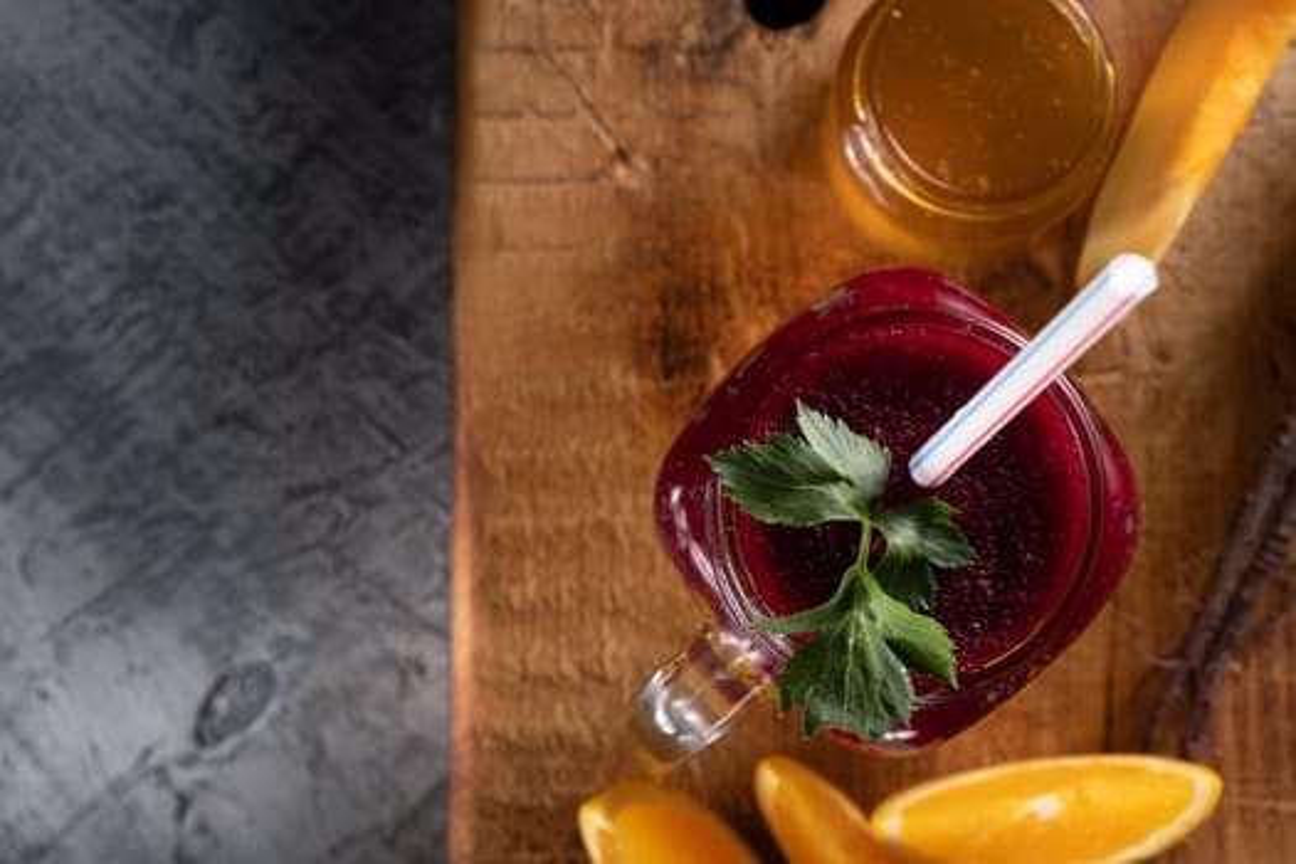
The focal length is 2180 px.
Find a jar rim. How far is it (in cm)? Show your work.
Location: (1092, 509)
Endpoints: (741, 623), (1097, 425)
Apparent size = √((1097 − 741)² + (623 − 425)²) = 407 px
Physical size ≈ 7.1 cm
Distance from the camera = focal length × physical size ÷ apparent size = 2180 × 7.1 ÷ 407 = 38.0 cm
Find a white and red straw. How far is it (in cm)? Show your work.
Location: (1035, 366)
Endpoints: (914, 480), (1149, 260)
Apparent size = √((1149 − 914)² + (480 − 260)²) = 322 px
Physical size ≈ 5.0 cm
Distance from the camera = focal length × physical size ÷ apparent size = 2180 × 5.0 ÷ 322 = 33.9 cm
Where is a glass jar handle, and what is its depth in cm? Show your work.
Location: (697, 697)
Endpoints: (640, 754), (751, 640)
Apparent size = √((751 − 640)² + (754 − 640)²) = 159 px
Physical size ≈ 2.9 cm
Distance from the camera = focal length × physical size ÷ apparent size = 2180 × 2.9 ÷ 159 = 39.8 cm
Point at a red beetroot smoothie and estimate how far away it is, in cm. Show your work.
Location: (899, 403)
Endpoints: (717, 393), (1117, 581)
Apparent size = √((1117 − 717)² + (581 − 393)²) = 442 px
Physical size ≈ 7.7 cm
Distance from the camera = focal length × physical size ÷ apparent size = 2180 × 7.7 ÷ 442 = 38.0 cm
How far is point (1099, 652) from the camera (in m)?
0.431
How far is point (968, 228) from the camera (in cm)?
42.2
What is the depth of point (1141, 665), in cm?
43.2
